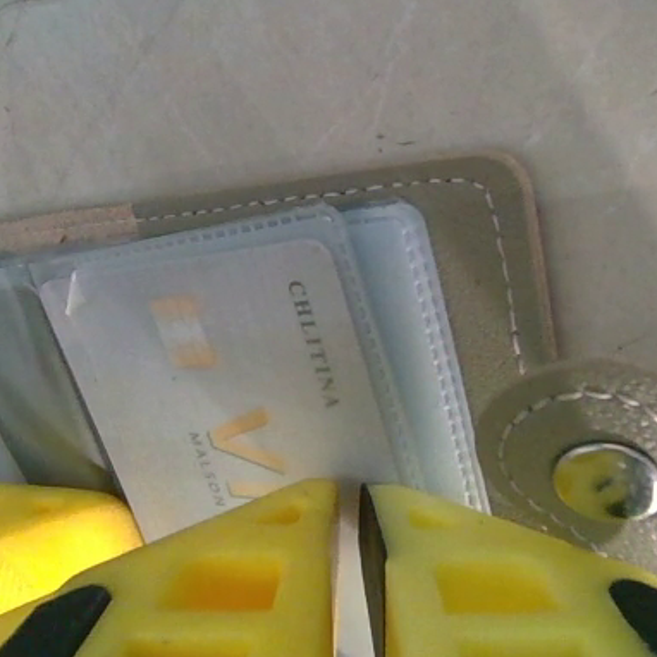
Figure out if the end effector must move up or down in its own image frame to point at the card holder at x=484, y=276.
up
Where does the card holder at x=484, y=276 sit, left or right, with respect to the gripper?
right
